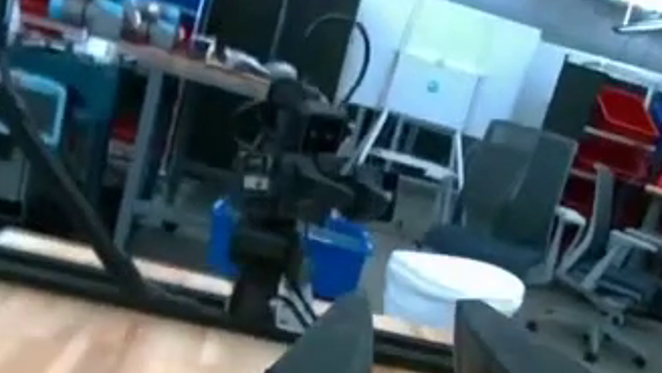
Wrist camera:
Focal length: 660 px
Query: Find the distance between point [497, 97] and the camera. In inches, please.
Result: 185.7
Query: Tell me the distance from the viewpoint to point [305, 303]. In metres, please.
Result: 0.821
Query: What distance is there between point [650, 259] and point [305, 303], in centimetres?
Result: 340.5
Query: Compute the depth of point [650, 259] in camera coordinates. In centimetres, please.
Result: 365.7
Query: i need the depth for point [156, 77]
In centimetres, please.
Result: 249.8
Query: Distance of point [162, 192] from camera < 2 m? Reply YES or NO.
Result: NO.
